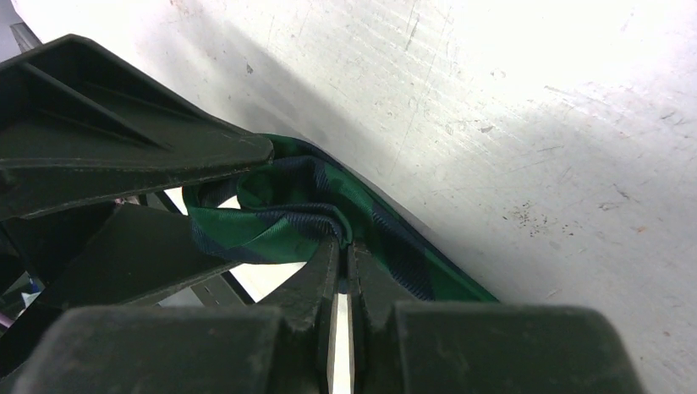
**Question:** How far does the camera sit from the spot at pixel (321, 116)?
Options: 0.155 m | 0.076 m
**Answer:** 0.155 m

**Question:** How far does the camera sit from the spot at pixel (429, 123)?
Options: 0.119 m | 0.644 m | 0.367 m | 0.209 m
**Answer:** 0.119 m

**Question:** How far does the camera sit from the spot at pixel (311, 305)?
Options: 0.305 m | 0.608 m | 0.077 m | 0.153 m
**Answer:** 0.077 m

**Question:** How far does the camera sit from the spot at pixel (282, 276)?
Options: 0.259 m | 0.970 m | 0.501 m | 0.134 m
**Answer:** 0.259 m

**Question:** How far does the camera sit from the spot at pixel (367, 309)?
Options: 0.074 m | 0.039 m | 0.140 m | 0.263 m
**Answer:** 0.074 m

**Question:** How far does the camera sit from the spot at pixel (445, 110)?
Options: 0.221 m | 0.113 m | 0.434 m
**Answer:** 0.113 m

